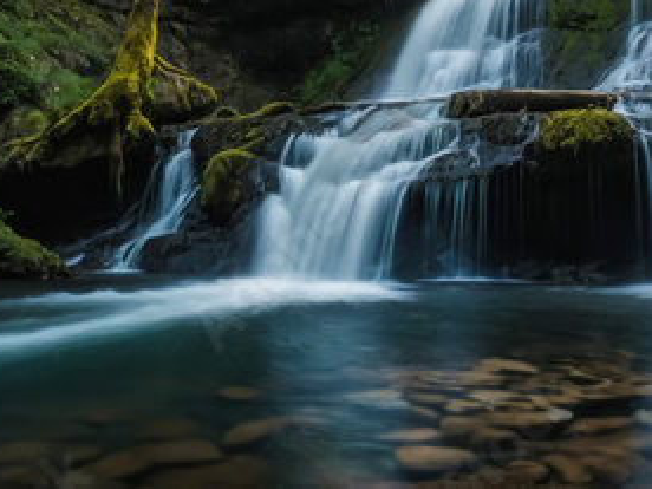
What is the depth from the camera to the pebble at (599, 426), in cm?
226.0
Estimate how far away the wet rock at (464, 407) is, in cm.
247.9
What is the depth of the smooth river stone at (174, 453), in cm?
204.5
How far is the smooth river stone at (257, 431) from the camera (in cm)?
225.0
